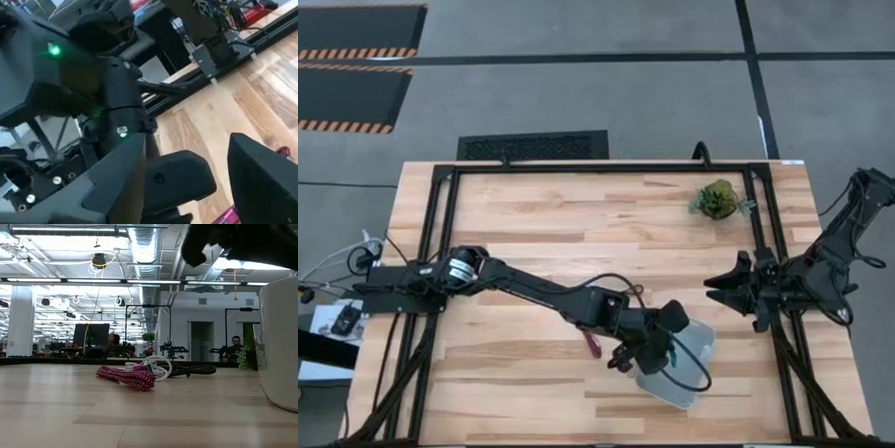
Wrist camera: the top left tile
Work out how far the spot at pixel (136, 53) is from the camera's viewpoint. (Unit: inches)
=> Depth: 50.3 inches.
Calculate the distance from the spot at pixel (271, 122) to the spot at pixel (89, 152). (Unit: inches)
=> Straight line: 15.6 inches.
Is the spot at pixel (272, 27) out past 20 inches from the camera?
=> Yes
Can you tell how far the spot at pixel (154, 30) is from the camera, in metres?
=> 1.224 metres or so.
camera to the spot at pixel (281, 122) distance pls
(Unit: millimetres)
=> 531 millimetres or so.
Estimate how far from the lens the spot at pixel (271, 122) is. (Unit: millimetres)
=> I'd say 549 millimetres.
